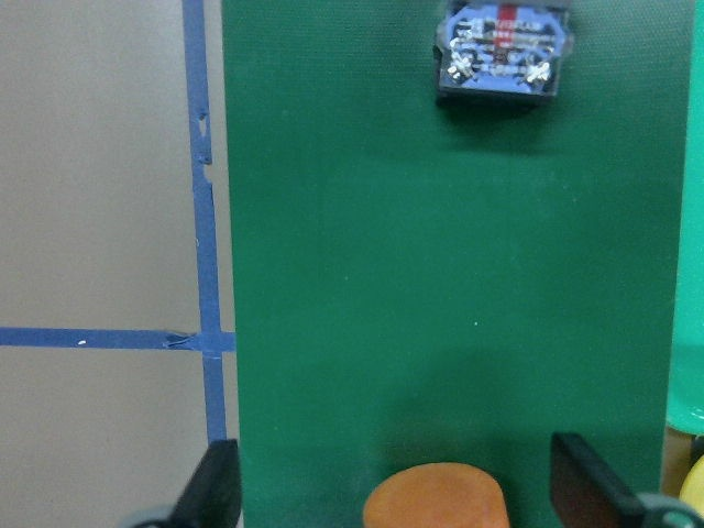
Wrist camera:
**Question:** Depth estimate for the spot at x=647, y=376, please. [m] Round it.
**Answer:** 0.17 meters, roughly.

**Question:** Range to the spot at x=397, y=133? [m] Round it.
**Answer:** The spot at x=397, y=133 sits about 0.17 meters away.

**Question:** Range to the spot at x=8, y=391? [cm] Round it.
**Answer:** Roughly 27 centimeters.

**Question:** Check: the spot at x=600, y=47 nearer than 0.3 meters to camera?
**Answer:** Yep

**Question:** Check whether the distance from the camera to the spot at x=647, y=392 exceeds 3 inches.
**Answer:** Yep

